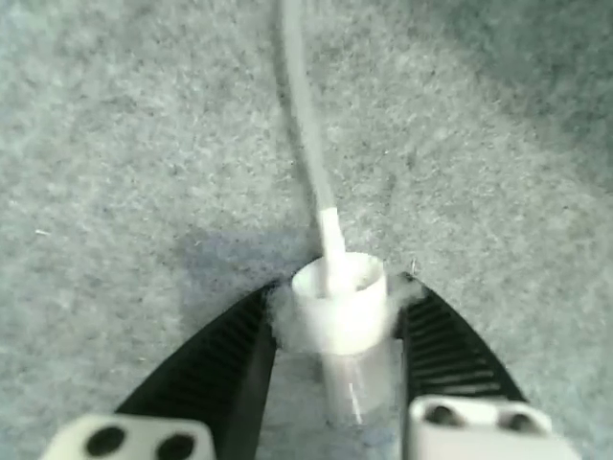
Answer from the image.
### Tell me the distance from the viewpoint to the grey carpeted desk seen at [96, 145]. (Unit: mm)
103 mm

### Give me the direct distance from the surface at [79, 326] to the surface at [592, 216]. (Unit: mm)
142 mm

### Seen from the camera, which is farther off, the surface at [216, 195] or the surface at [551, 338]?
The surface at [551, 338]

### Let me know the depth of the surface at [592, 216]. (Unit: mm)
120 mm

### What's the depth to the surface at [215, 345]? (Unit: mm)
102 mm

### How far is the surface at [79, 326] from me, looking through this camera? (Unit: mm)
115 mm

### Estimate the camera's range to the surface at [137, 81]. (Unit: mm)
100 mm

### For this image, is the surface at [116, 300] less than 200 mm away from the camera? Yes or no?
Yes

